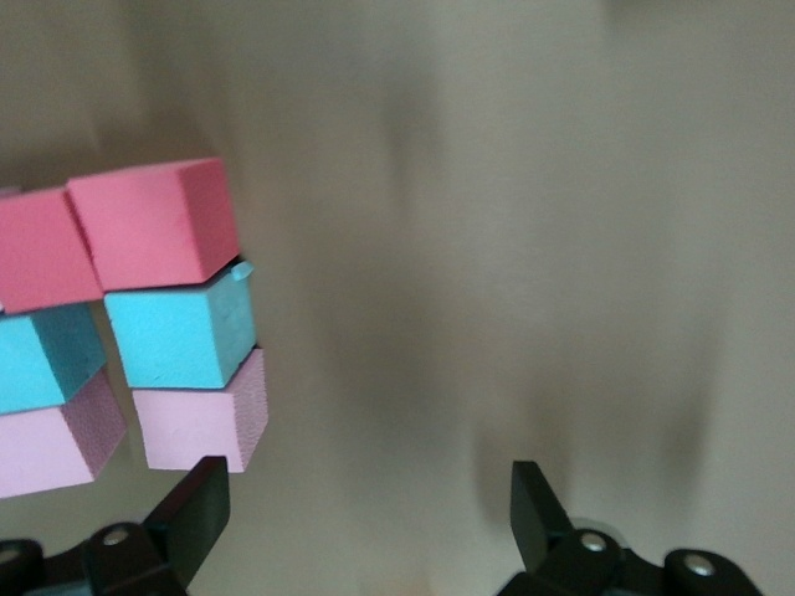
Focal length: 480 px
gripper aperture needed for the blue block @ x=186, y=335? about 8 centimeters
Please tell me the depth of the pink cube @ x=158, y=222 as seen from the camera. about 25 centimeters
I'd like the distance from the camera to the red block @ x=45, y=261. about 26 centimeters
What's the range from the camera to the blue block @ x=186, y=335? about 27 centimeters
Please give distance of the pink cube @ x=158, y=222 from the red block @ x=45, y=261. about 7 centimeters
